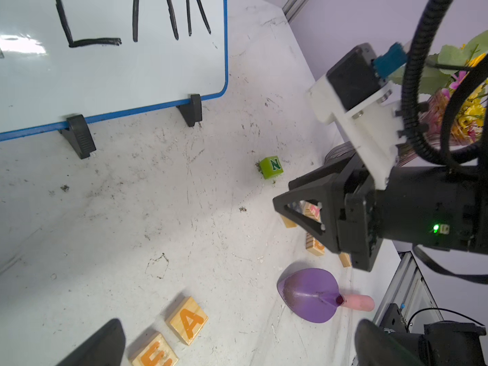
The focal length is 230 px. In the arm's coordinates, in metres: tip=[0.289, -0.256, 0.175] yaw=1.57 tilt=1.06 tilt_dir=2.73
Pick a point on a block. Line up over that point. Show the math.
Block: pixel (187, 319)
Going straight down, the gripper lands at: (143, 327)
Offset right in the image ≈ 0.037 m
Offset up in the image ≈ 0.006 m
Image right, in the arm's axes = (cos(yaw), sin(yaw)) = (cos(1.57), sin(1.57)) = (0.001, 1.000)
Image up, in the arm's axes = (-sin(yaw), cos(yaw)) = (-1.000, 0.001)
Move = offset right × image right + offset up × image up = 0.037 × (0.001, 1.000) + 0.006 × (-1.000, 0.001) = (-0.006, 0.037) m
Goal = tip + move = (0.289, -0.256) + (-0.006, 0.037) = (0.283, -0.219) m
Distance to move = √((-0.006)² + 0.037²) = 0.037 m
Lined up before the move (within 0.02 m)? 0.037 ≥ 0.02, so no
